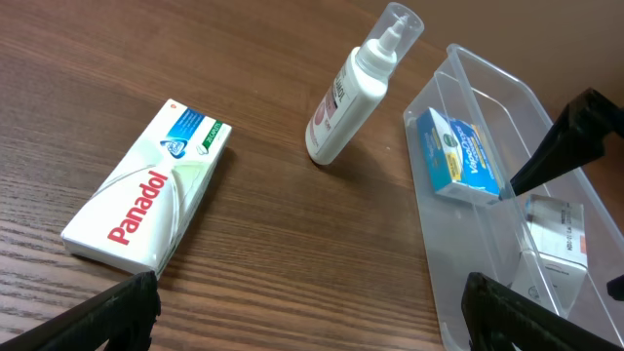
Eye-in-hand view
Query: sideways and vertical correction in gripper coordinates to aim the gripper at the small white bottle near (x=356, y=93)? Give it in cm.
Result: 3.2 centimetres to the right, 2.4 centimetres up
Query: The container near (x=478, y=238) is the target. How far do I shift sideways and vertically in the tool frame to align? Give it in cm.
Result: 13.1 centimetres to the right, 8.1 centimetres down
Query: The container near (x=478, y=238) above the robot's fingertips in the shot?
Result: yes
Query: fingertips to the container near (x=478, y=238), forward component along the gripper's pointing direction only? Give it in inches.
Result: 5.2 inches
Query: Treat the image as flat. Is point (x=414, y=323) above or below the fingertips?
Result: below
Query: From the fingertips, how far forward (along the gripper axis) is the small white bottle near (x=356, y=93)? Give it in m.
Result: 0.166 metres
